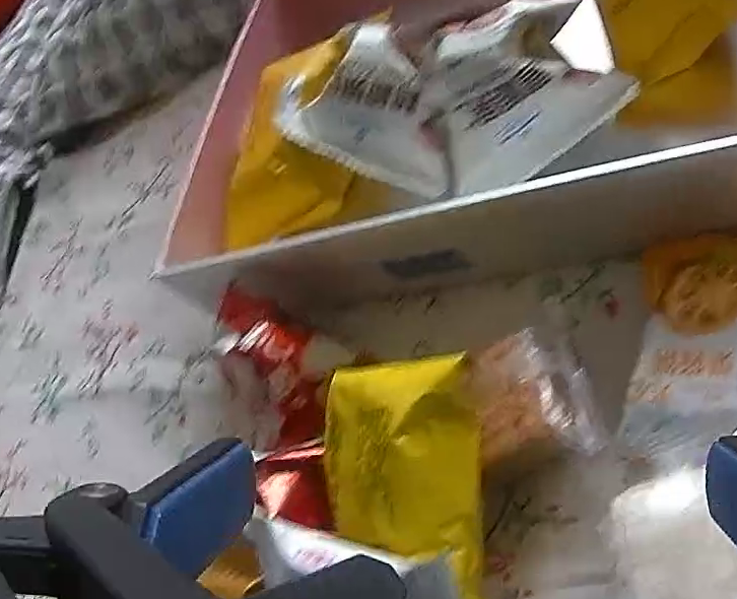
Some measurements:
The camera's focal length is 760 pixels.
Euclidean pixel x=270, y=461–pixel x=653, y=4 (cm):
20.2
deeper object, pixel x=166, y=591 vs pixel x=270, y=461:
pixel x=270, y=461
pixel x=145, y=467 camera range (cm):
33.5
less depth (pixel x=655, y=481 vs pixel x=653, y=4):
pixel x=655, y=481
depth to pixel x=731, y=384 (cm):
18.3
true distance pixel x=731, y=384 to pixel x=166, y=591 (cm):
16.2
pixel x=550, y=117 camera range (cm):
24.7
